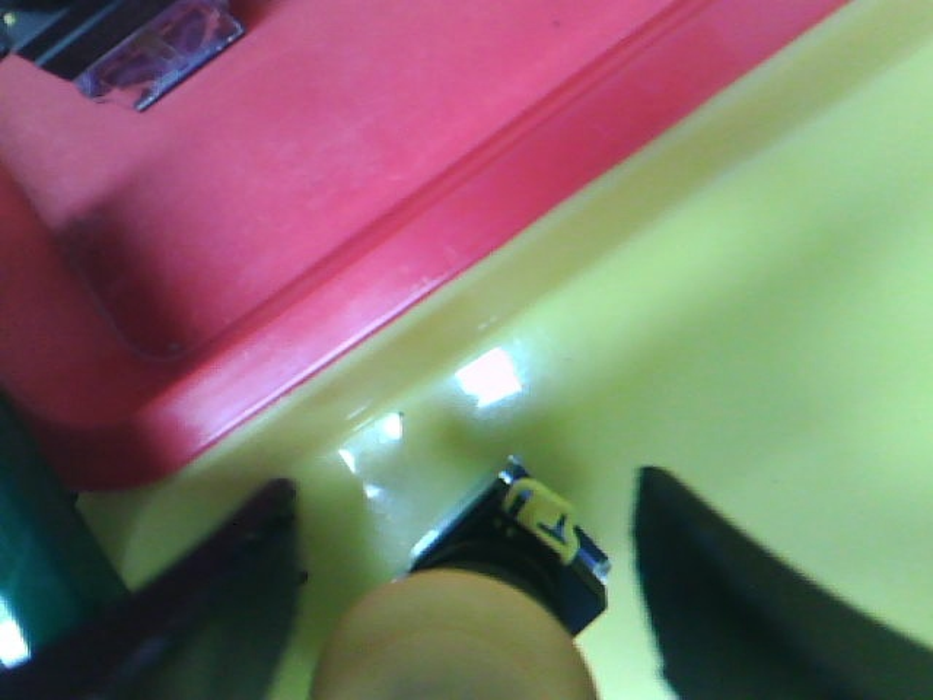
Find the gripper displacement, left-right and up-down in the camera view, that aligns it with the yellow tray located at x=715, y=317.
[A] right 5.2cm, up 1.9cm [B] left 5.2cm, up 1.9cm
A
Find the gripper displacement, left-right and up-down in the camera view, that aligns it with the red plastic tray located at x=201, y=247.
[A] right 6.4cm, up 3.0cm [B] left 6.4cm, up 3.0cm [C] left 6.4cm, down 3.0cm [D] right 6.4cm, down 3.0cm
B
What is the remaining forward travel for the fingers to reach the red plastic tray located at x=201, y=247?
[A] 12.0cm [B] 6.7cm
B
